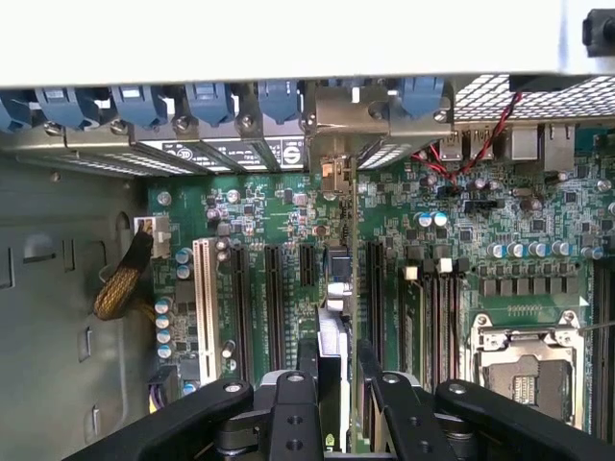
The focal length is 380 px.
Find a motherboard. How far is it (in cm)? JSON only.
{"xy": [468, 271], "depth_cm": 23.3}
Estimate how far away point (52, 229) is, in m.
0.15
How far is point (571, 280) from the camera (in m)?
0.23
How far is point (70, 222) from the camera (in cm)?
16.5
